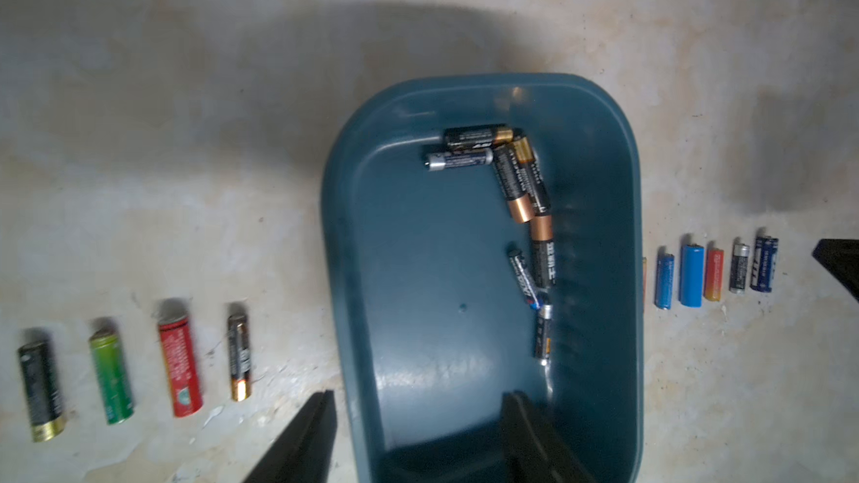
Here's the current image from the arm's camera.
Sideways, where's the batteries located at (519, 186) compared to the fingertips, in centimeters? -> right: 5.9 centimeters
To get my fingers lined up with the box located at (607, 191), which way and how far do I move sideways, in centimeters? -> right: 10.4 centimeters
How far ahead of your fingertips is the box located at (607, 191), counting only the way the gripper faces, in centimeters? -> 11.3 centimeters
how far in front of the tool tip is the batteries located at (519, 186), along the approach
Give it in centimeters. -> 13.4 centimeters
